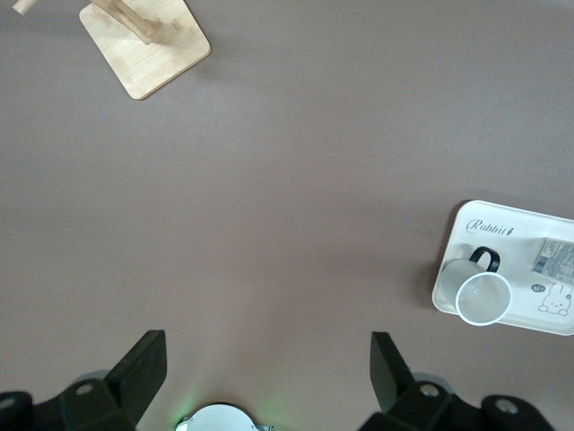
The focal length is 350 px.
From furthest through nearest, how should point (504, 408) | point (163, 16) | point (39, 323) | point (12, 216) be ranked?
1. point (39, 323)
2. point (12, 216)
3. point (163, 16)
4. point (504, 408)

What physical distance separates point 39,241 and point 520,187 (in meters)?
0.896

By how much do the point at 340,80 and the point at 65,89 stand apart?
47.5 centimetres

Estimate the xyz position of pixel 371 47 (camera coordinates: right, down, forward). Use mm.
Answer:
(137, -288, 578)

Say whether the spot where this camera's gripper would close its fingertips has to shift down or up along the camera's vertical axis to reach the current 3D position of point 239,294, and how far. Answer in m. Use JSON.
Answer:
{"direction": "down", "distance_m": 0.081}

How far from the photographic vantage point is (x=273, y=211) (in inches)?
25.01

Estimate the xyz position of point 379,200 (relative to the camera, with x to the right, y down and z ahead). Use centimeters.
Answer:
(16.3, -3.4, 63.1)

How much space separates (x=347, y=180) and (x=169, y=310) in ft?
1.381

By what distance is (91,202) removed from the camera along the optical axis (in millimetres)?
634

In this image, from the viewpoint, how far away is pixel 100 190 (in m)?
0.630

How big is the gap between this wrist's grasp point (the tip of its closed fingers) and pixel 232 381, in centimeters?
61.3

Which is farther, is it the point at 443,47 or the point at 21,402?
the point at 443,47

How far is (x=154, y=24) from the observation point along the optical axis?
56.6 cm

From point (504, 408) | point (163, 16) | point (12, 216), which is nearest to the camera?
point (504, 408)

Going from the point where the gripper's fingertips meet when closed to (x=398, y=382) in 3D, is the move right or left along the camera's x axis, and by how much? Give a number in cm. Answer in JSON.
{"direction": "right", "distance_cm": 4.6}

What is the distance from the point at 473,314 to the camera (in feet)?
1.957

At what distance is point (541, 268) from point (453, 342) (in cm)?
21.5

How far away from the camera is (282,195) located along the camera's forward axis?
2.066 feet

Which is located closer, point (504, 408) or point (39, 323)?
point (504, 408)

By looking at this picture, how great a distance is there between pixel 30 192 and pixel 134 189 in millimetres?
191

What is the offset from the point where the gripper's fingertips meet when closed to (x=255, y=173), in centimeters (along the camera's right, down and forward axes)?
(-5.2, -14.4, 45.8)

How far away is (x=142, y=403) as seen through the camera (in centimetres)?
13.0

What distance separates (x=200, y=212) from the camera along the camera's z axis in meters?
0.636

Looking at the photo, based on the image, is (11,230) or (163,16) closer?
(163,16)

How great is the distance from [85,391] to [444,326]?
2.292 ft

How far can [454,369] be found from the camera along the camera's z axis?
2.287 ft

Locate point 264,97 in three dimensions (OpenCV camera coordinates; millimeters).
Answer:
(-44, -209, 596)
